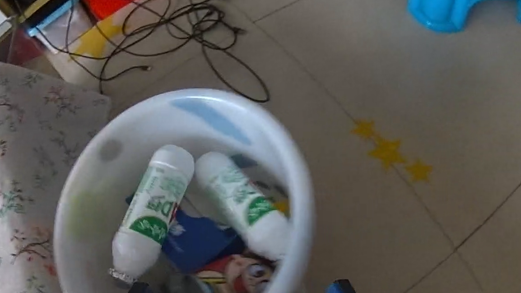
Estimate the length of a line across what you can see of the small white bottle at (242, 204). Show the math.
Physical size ≈ 3.2 cm
Edges: (227, 220), (258, 190)
Size in pixels = √((258 − 227)² + (220 − 190)²) = 43 px
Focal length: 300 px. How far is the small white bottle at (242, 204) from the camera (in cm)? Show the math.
Depth = focal length × physical size ÷ size in pixels = 300 × 3.2 ÷ 43 = 22.3 cm
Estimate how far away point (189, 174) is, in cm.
22.3
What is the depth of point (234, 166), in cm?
23.8
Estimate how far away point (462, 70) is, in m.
0.400
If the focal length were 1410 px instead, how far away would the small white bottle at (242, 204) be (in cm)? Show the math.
Depth = focal length × physical size ÷ size in pixels = 1410 × 3.2 ÷ 43 = 104.9 cm
